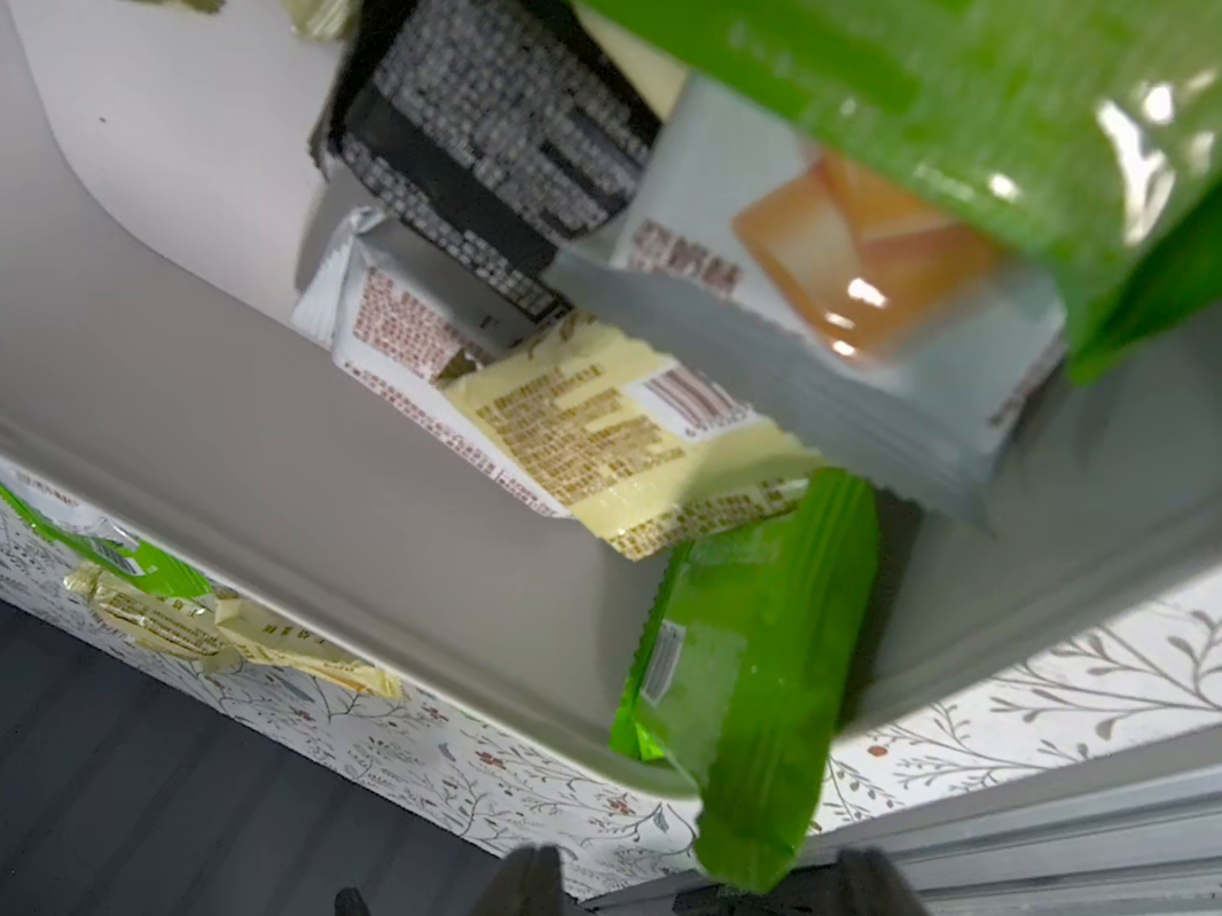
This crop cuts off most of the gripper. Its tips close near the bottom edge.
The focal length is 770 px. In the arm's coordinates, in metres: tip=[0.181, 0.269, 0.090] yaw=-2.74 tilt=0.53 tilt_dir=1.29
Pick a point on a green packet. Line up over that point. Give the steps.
Green packet: at (733, 699)
Spot straight below the gripper: (740, 783)
Error right in the image ~ -0.005 m
Error up in the image ~ 0.003 m
Image right, in the arm's axes = (cos(yaw), sin(yaw)) = (cos(-2.74), sin(-2.74)) = (-0.920, -0.391)
Image up, in the arm's axes = (-sin(yaw), cos(yaw)) = (0.391, -0.920)
Move = error right * image right + error up * image up = -0.005 * (-0.920, -0.391) + 0.003 * (0.391, -0.920) = (0.006, -0.001) m
Goal = tip + move = (0.181, 0.269) + (0.006, -0.001) = (0.187, 0.268) m
Length of the move = sqrt(0.006**2 + (-0.001)**2) = 0.006 m
Lined up to begin with (within 0.02 m)? 0.006 < 0.02, so yes
